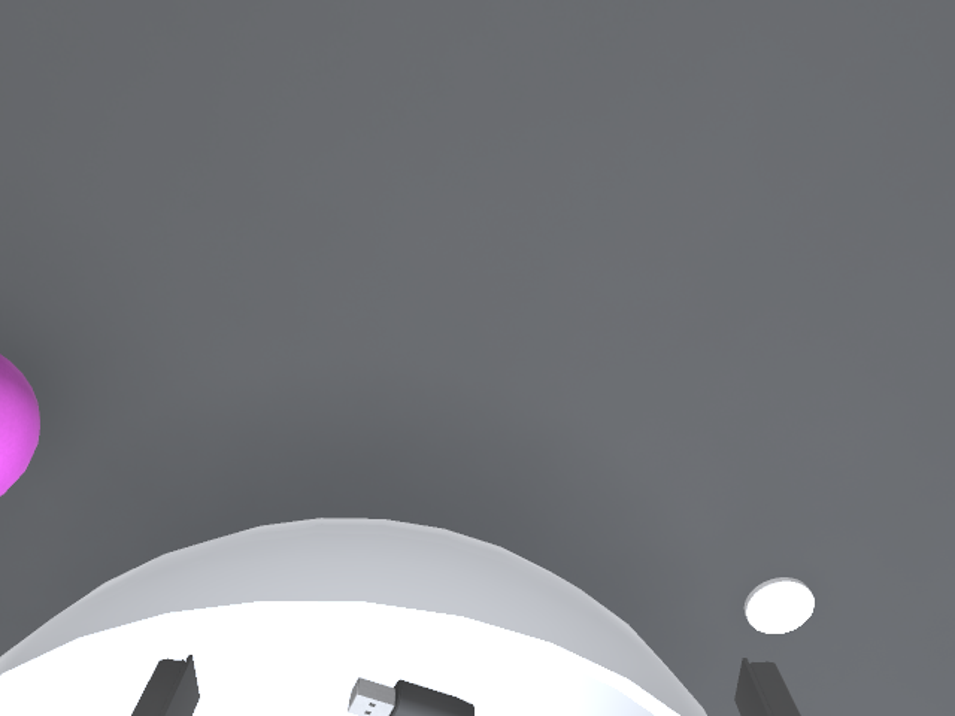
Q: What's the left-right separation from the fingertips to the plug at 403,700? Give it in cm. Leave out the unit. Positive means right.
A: -2.0
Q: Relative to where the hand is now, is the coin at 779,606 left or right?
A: right
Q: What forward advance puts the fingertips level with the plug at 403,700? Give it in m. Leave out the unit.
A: 0.062
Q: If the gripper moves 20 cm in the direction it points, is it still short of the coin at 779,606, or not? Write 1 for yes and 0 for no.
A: 0
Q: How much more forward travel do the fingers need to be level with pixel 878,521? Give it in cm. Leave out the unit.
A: 7.6
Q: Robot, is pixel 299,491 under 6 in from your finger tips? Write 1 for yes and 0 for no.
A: 1
